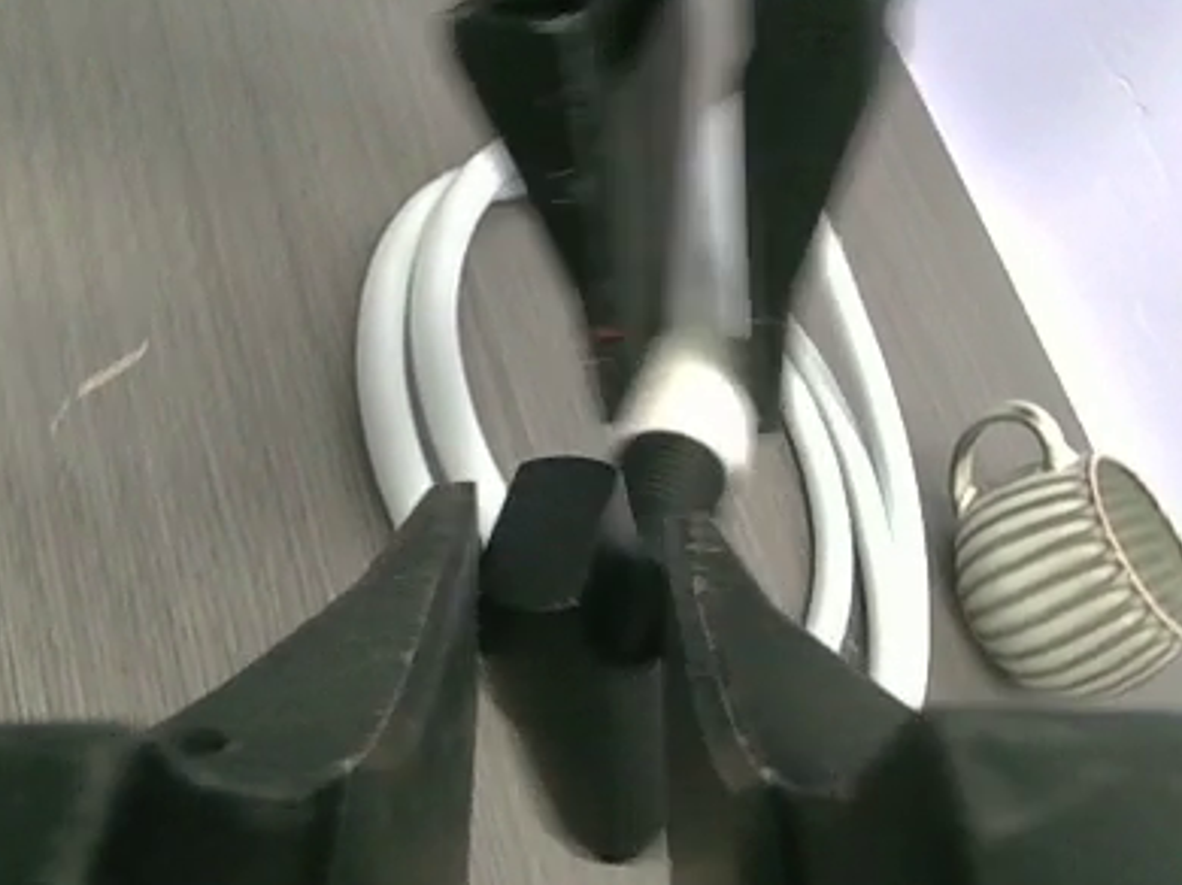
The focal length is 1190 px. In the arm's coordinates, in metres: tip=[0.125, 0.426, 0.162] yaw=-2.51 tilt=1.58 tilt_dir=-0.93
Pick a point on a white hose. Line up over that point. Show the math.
White hose: at (416, 398)
Spot straight below the gripper: (105, 845)
Offset right in the image ≈ 0.048 m
Offset up in the image ≈ 0.133 m
Image right, in the arm's axes = (cos(yaw), sin(yaw)) = (cos(-2.51), sin(-2.51)) = (-0.807, -0.590)
Image up, in the arm's axes = (-sin(yaw), cos(yaw)) = (0.590, -0.807)
Move = offset right * image right + offset up * image up = 0.048 * (-0.807, -0.590) + 0.133 * (0.590, -0.807) = (0.040, -0.136) m
New position = tip + move = (0.125, 0.426) + (0.040, -0.136) = (0.165, 0.290) m
Distance to move = sqrt(0.040^2 + (-0.136)^2) = 0.142 m
Already lined up (within 0.02 m)? 0.142 >= 0.02, so no
